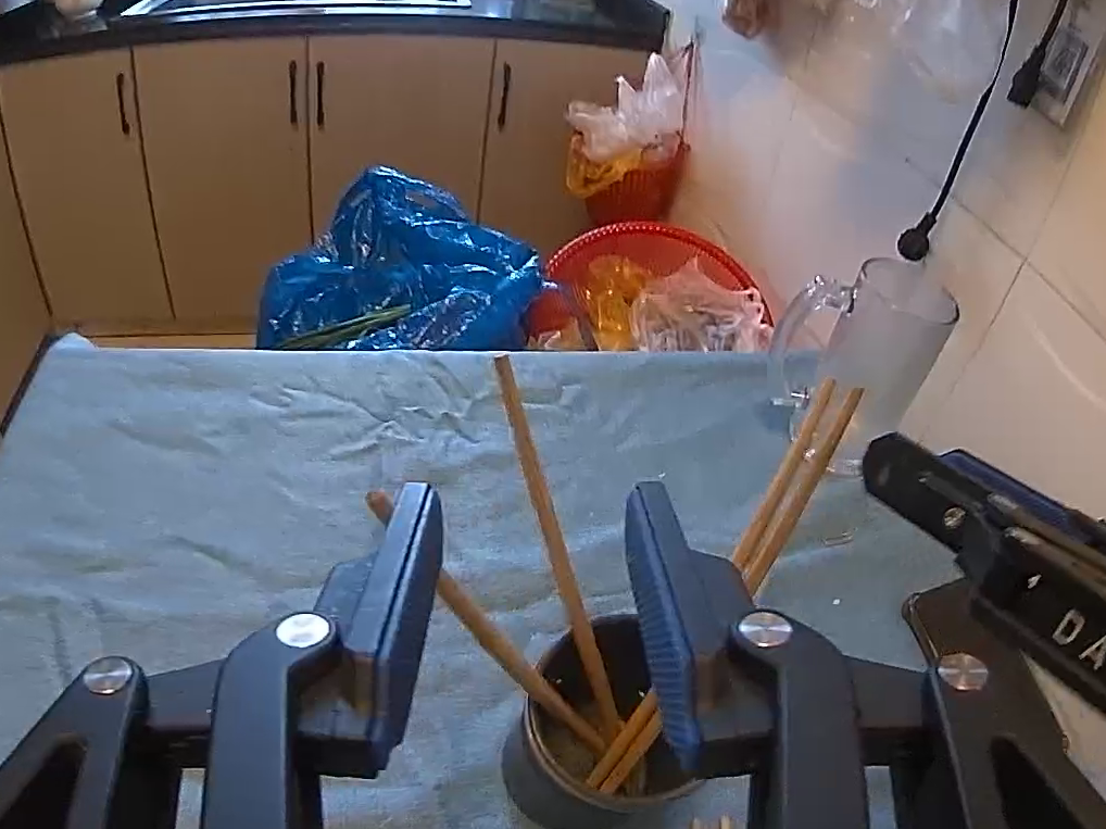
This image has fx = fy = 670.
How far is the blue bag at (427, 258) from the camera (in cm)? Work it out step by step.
Actual size ≈ 29.6 cm
Endpoints: (289, 257), (539, 260)
Size in the image = sqrt((539 - 289)^2 + (260 - 257)^2) = 250 px
Depth = focal length * actual size / size in the image = 670 * 29.6 / 250 = 79.3 cm
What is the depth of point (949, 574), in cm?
39.3
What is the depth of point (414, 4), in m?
1.21
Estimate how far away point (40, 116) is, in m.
1.06
